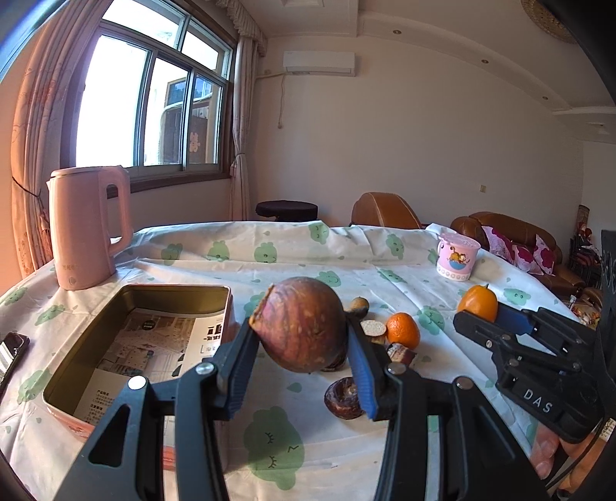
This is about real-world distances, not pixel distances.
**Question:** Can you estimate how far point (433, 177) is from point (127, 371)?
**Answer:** Close to 284.0 cm.

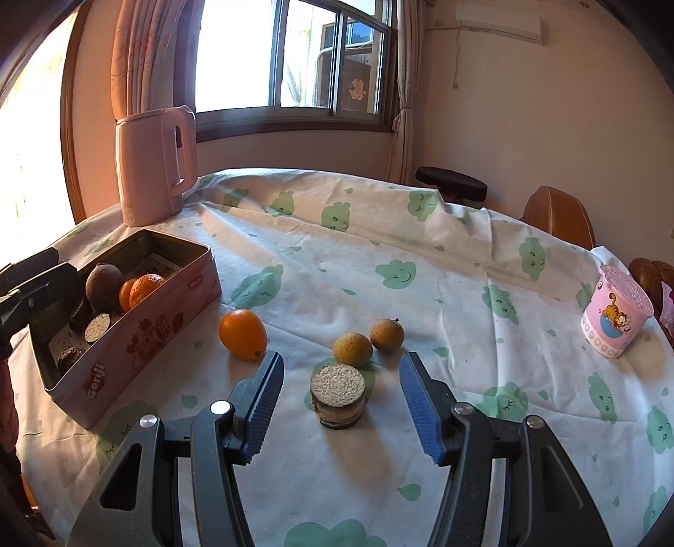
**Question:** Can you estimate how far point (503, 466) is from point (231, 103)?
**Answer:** Close to 158.4 cm.

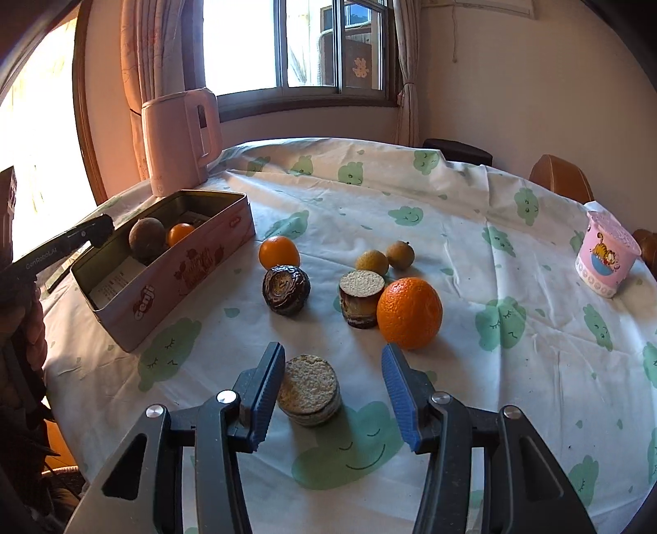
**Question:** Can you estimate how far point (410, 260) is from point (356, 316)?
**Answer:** Close to 8.0 cm.

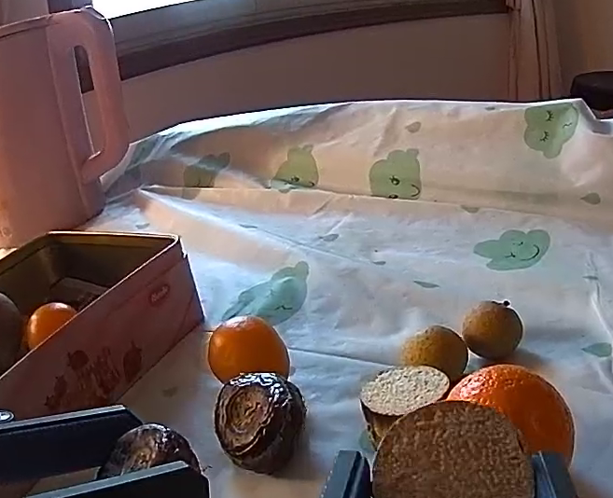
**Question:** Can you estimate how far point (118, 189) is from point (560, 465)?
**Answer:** Close to 57.2 cm.

